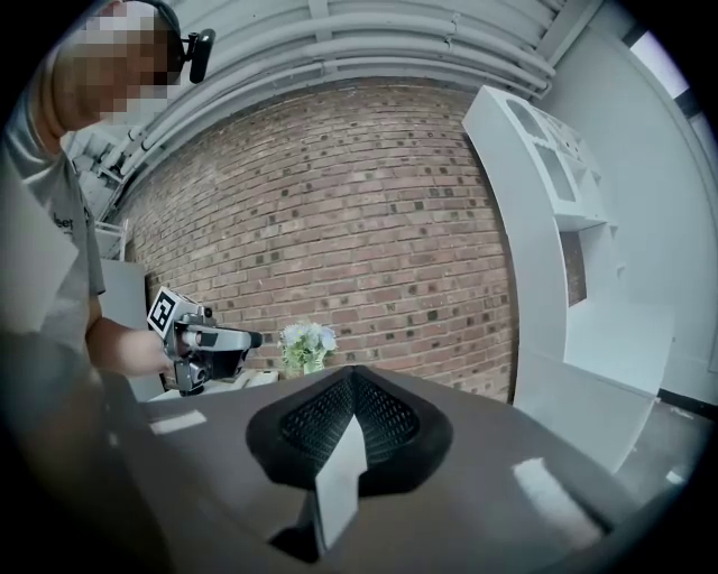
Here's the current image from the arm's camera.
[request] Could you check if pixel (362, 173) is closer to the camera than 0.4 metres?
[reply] no
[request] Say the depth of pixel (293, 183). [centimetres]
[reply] That's 69.9 centimetres.
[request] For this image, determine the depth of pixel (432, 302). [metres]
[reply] Maybe 0.668 metres.
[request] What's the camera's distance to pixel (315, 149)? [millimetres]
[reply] 699 millimetres or so.
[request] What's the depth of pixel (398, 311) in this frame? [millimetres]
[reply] I'd estimate 673 millimetres.
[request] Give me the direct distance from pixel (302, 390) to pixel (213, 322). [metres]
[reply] My estimate is 0.296 metres.
